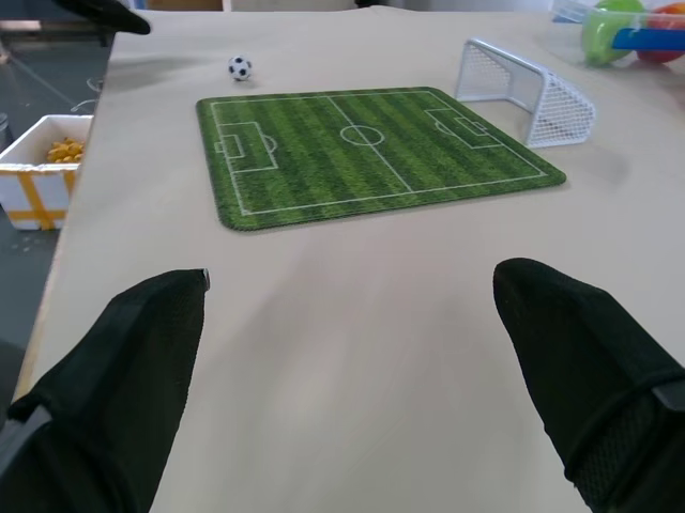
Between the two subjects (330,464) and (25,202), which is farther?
(25,202)

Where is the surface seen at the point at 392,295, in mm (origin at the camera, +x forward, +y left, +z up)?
(186, -24, -17)

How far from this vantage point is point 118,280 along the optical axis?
189 millimetres

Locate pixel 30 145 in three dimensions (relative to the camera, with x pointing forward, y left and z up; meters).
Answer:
(1.327, 0.976, 0.353)

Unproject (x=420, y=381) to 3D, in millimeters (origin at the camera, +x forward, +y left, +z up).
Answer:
(151, -30, -45)

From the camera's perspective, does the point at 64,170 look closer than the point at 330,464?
No

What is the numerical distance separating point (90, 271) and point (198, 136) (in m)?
0.15

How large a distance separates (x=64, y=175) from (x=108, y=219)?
1.23m

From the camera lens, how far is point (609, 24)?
0.48 m

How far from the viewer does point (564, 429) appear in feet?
0.24

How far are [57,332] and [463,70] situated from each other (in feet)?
1.21

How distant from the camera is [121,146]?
11.37 inches

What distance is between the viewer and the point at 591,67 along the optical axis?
0.52 metres

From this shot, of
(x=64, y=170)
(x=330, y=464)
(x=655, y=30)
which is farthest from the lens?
(x=64, y=170)

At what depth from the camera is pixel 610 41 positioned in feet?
1.59

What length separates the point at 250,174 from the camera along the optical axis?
264 mm

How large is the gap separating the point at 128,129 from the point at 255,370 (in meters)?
0.24

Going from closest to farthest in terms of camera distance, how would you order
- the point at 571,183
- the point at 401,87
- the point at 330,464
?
the point at 330,464 < the point at 571,183 < the point at 401,87

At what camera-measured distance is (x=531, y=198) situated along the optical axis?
0.26 meters

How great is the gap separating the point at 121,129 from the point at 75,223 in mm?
120

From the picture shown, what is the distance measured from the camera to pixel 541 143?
1.055 ft

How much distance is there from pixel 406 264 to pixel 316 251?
45mm

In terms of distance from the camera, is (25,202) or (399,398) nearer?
(399,398)
